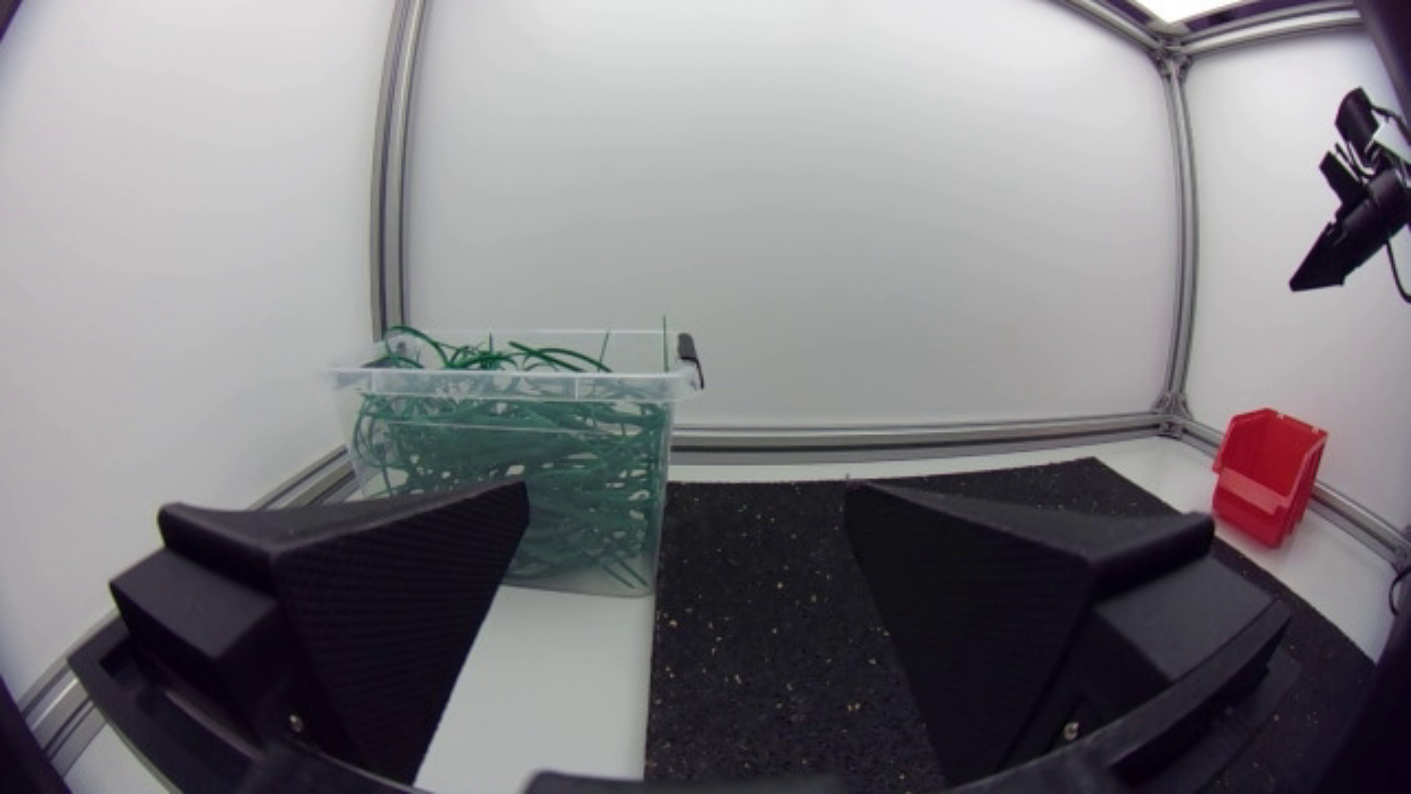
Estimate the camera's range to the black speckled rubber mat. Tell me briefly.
The depth is 26.5 centimeters.
